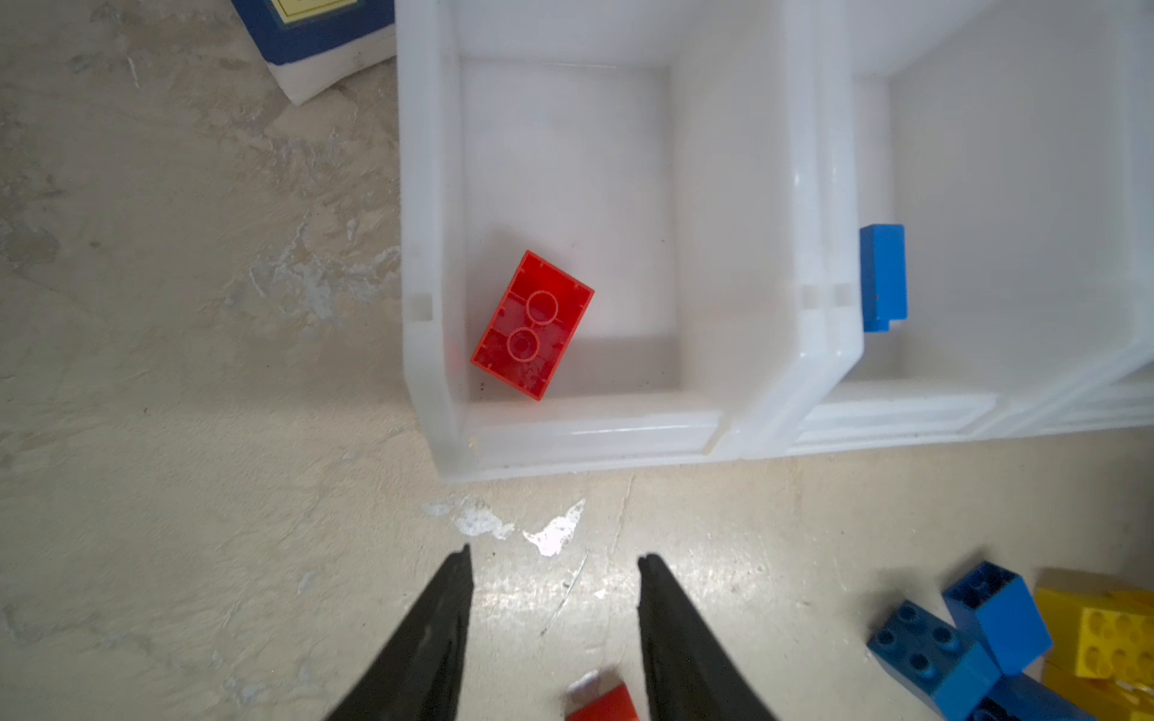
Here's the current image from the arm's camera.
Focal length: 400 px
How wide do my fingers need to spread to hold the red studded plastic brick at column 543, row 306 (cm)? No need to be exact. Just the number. 3
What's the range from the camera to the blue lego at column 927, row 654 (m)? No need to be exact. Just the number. 0.19
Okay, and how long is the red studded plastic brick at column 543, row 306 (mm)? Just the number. 47
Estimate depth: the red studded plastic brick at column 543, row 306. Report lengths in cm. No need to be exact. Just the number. 16
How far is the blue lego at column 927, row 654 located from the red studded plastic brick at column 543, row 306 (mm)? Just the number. 230
